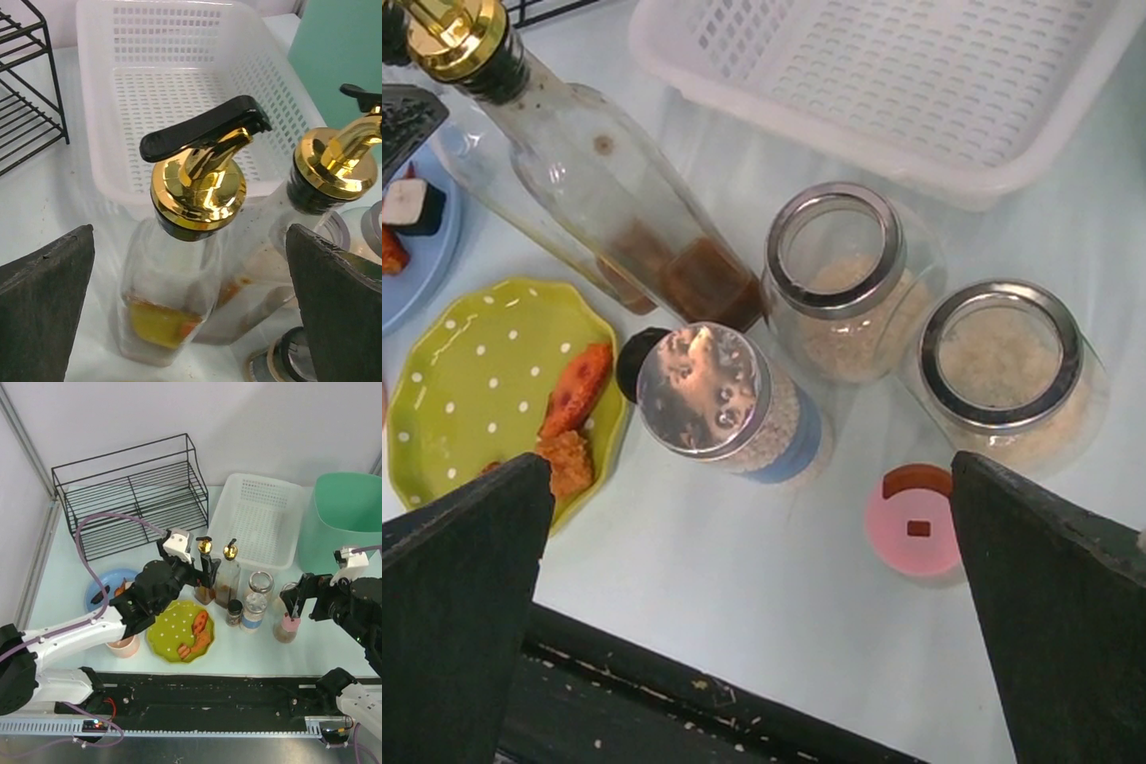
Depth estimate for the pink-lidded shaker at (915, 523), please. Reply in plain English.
Depth: 28.7 centimeters.

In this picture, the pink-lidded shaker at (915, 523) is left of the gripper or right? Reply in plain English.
Hmm, right.

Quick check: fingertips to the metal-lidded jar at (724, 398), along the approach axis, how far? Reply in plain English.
9.3 centimeters.

